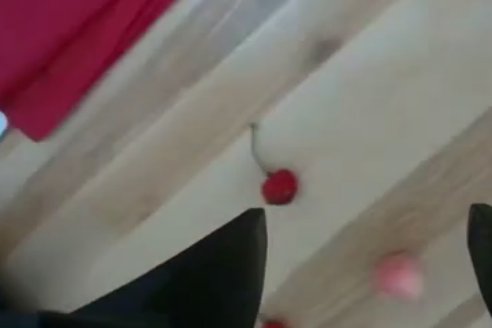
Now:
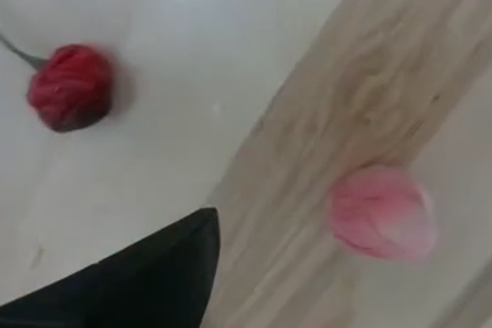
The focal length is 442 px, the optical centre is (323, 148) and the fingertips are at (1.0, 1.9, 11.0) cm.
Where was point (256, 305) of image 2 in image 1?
[322, 309]
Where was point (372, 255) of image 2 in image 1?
[390, 294]
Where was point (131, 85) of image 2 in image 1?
[301, 191]
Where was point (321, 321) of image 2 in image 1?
[355, 324]
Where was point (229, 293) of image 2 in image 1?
[308, 299]
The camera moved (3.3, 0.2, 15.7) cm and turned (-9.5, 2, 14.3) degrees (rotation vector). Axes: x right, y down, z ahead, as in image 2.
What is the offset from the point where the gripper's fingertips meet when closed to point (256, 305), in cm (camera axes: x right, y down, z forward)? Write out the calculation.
Same point in image 1: (322, 309)
Lens distortion: small
With the camera's turn undone = (322, 309) rotated by (9.5, -2, -14.3) degrees = (336, 228)
Shift in x = 336 - 256 = 80 px
Pixels from centre = 336 - 323 = 13 px
Depth = (focal length · move right - pixels from centre · move ahead) / shift = (442 · 3.3 - 13 · 15.7) / 80 = (1458.6 - 204.1) / 80 = 1254.5 / 80 = 15.7 cm
Right of the camera = (x - centre x) · depth / focal length = (256 - 323) · 15.7 / 442 = -2.4 cm
Down from the camera = (y - centre y) · depth / focal length = (305 - 148) · 15.7 / 442 = 5.6 cm
Offset = (right, down, depth) - fingertips = (-2.4, 5.6, 15.7) - (1.0, 1.9, 11.0) = (-3.4, 3.7, 4.7) cm
Between the fingers? no
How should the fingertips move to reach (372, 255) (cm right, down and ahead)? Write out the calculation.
Same point in image 1: (390, 294)
Lens distortion: small
With the camera's turn undone = (390, 294) rotated by (9.5, -2, -14.3) degrees = (396, 198)
Shift in y = 198 - 255 = -57 px
Pixels from centre = 198 - 148 = 50 px
Depth = (focal length · move down - pixels from centre · move ahead) / shift = (442 · 0.2 - 50 · 15.7) / (-57) = (88.4 - 785) / (-57) = -696.6 / (-57) = 12.2 cm
Right of the camera = (x - centre x) · depth / focal length = (372 - 323) · 12.2 / 442 = 1.4 cm
Down from the camera = (y - centre y) · depth / focal length = (255 - 148) · 12.2 / 442 = 3.0 cm
Offset = (right, down, depth) - fingertips = (1.4, 3.0, 12.2) - (1.0, 1.9, 11.0) = (0.4, 1.1, 1.2) cm
Between the fingers? maybe
